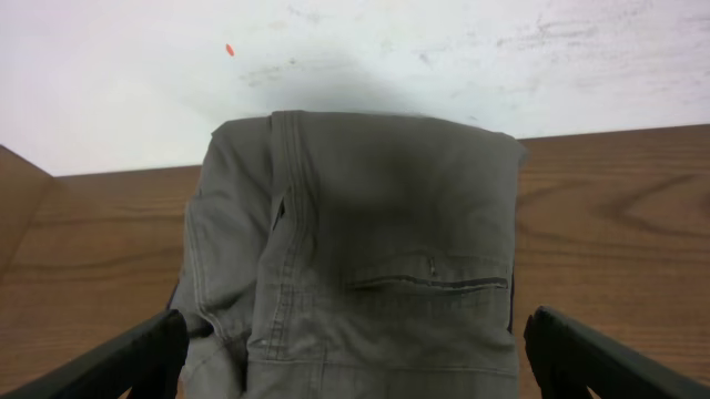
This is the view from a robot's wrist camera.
**Question:** Would moving the gripper 30 centimetres in its pointing direction leave it still before the cloth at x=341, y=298?
**Answer:** No

**Question:** In this wrist-cam shot, is the cloth right of the fingers?
**Answer:** No

